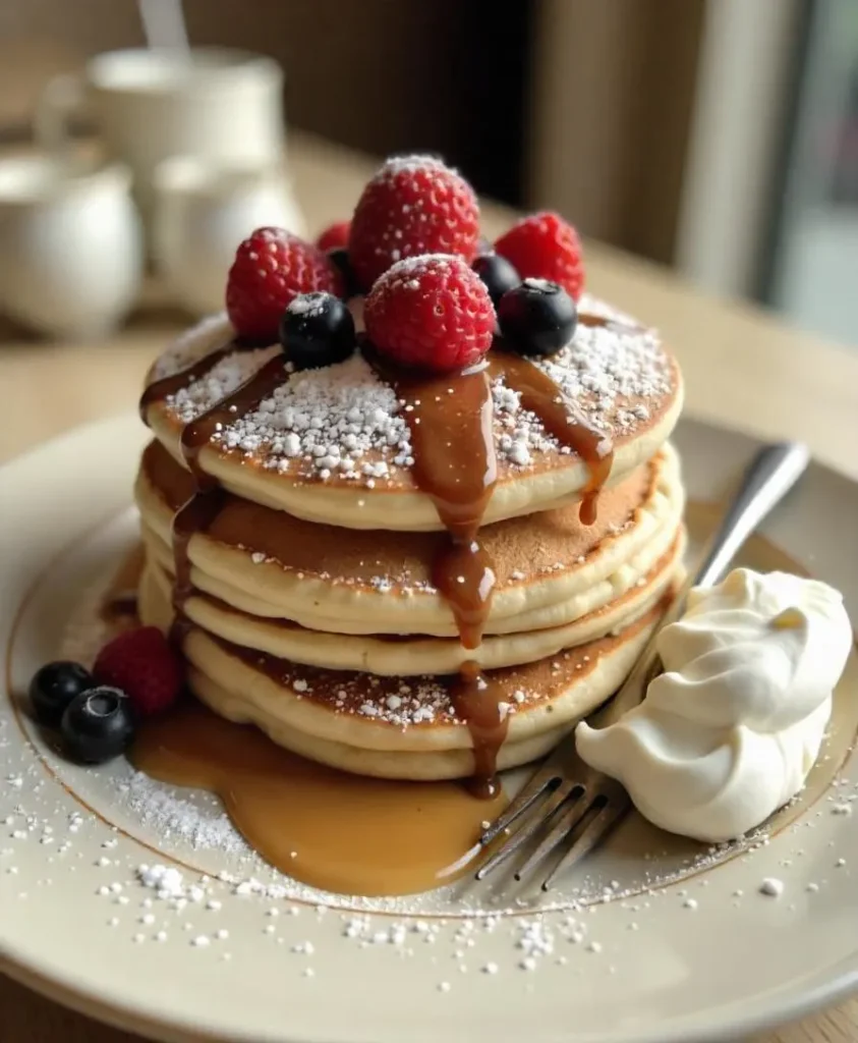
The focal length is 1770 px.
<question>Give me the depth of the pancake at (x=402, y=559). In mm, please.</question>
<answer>It's about 360 millimeters away.</answer>
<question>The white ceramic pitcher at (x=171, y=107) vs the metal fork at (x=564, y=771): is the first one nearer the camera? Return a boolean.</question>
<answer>False</answer>
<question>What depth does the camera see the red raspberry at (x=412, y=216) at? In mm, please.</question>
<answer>Around 391 millimeters.</answer>
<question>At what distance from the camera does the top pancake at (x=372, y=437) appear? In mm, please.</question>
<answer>Its depth is about 361 millimeters.</answer>
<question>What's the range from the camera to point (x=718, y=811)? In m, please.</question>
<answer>It's roughly 0.341 meters from the lens.</answer>
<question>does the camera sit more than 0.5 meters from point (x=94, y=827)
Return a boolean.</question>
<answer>False</answer>
